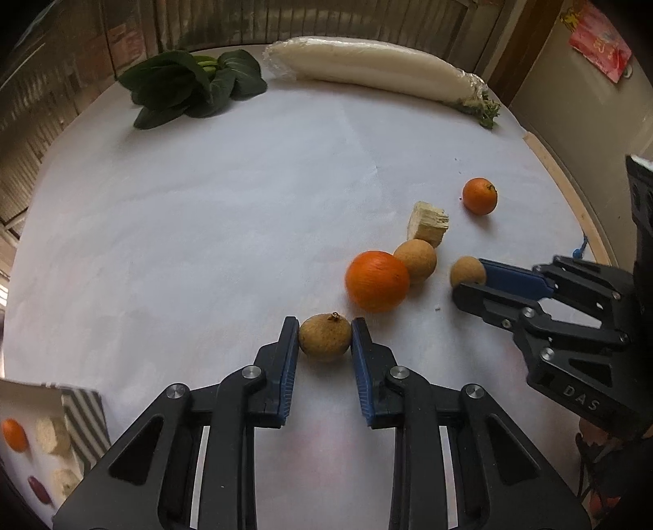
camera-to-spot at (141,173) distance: 165mm
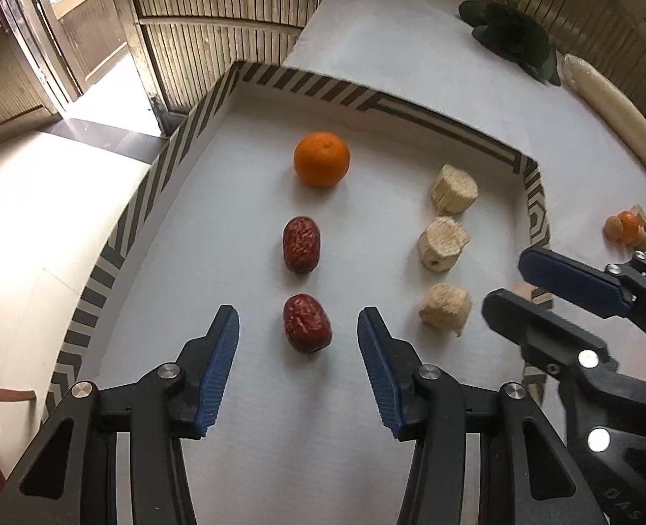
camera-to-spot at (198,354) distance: 87mm
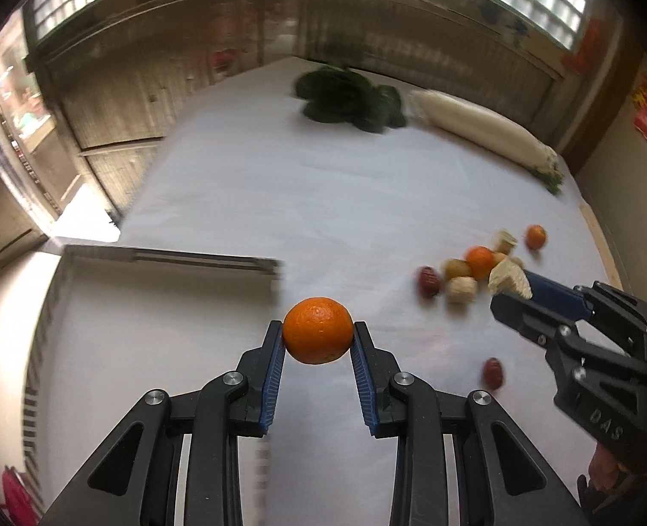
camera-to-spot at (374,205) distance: 262mm
